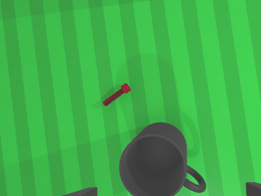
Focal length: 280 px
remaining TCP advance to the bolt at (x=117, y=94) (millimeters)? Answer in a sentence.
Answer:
To be level with the bolt at (x=117, y=94), the gripper must still advance 319 mm.
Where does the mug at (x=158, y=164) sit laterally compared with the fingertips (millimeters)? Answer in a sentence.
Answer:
Centering the tool tip on the mug at (x=158, y=164) calls for a sideways translation of 18 mm to the left.
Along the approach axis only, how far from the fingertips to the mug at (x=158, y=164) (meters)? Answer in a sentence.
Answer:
Only counting the approach direction, the mug at (x=158, y=164) is forward of the fingertip plane by 0.32 m.
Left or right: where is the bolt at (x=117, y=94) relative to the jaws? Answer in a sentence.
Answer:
With the gripper as reference, the bolt at (x=117, y=94) sits to the left.
